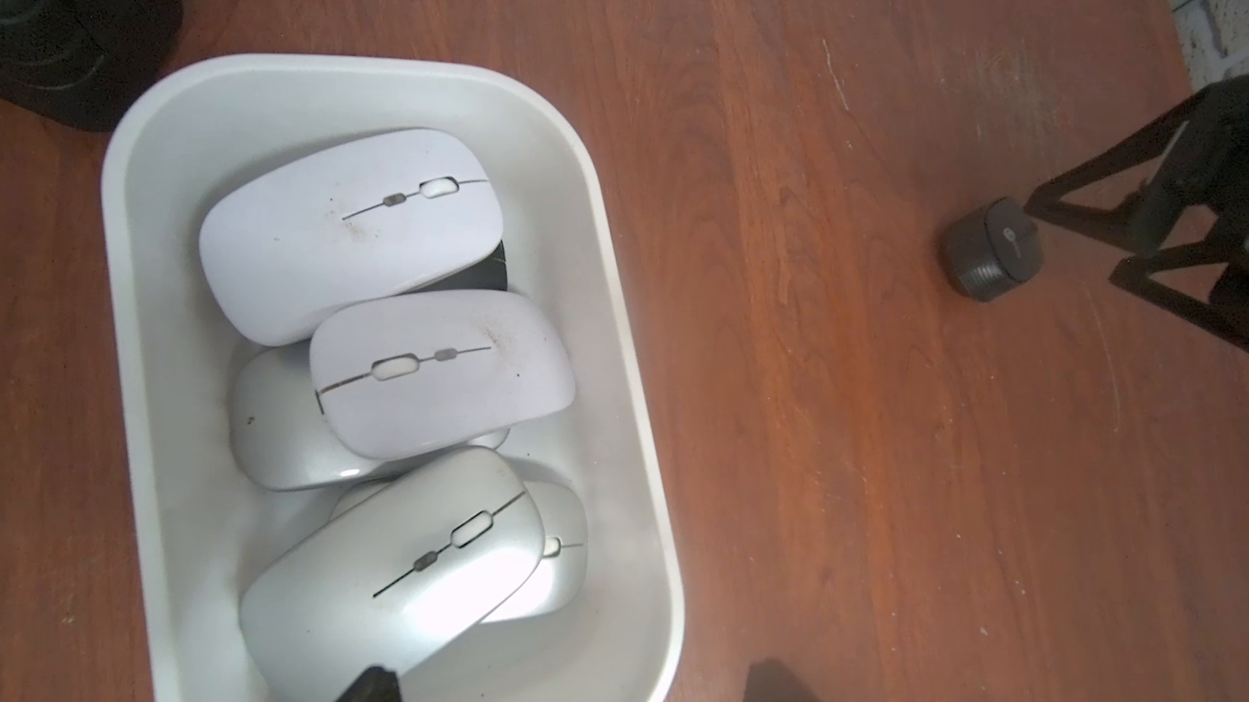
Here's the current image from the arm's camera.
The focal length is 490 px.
Query: Can you estimate how wide the silver-white mouse @ <415, 562> actually is?
[A] 5.6 centimetres [B] 2.1 centimetres [C] 3.4 centimetres
Result: A
Query: How long is the white mouse @ <377, 216> in reality?
[A] 10.8 centimetres [B] 34.1 centimetres [C] 6.1 centimetres [D] 19.2 centimetres
Result: A
Query: How long is the silver-white mouse @ <415, 562> please?
[A] 3.8 centimetres [B] 6.5 centimetres [C] 19.4 centimetres [D] 11.2 centimetres
Result: D
Query: Distance between the silver-white mouse @ <415, 562> and the white mouse @ <377, 216> please
[A] 11.9 centimetres [B] 2.6 centimetres [C] 1.2 centimetres [D] 5.6 centimetres
Result: A
